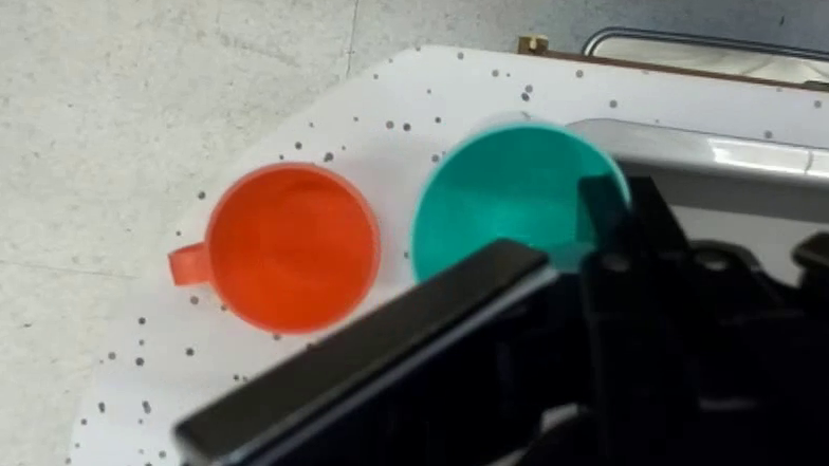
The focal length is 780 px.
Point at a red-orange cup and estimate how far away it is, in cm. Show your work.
Pixel: (288, 255)
Edge pixels: (215, 207), (368, 288)
Span in pixels = √((368 − 215)² + (288 − 207)²) = 173 px
True span ≈ 5.8 cm
Depth = focal length × true span / span in pixels = 780 × 5.8 / 173 = 26.2 cm
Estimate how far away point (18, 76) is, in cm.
83.2
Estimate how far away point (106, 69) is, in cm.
83.1
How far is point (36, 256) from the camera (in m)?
0.838
